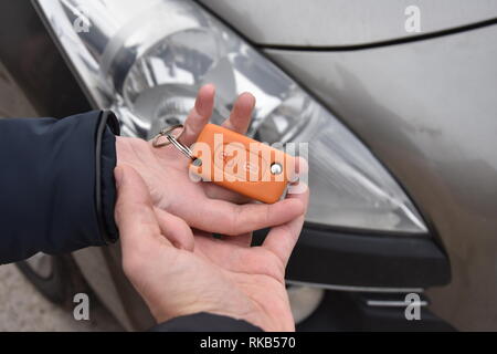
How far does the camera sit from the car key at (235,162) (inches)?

20.6 inches or so.

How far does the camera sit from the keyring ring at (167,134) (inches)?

20.8 inches or so.

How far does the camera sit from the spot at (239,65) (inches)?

20.5 inches or so.

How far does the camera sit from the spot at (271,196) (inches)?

20.3 inches or so.

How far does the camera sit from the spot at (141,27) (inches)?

20.1 inches or so.

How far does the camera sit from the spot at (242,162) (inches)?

20.5 inches or so.

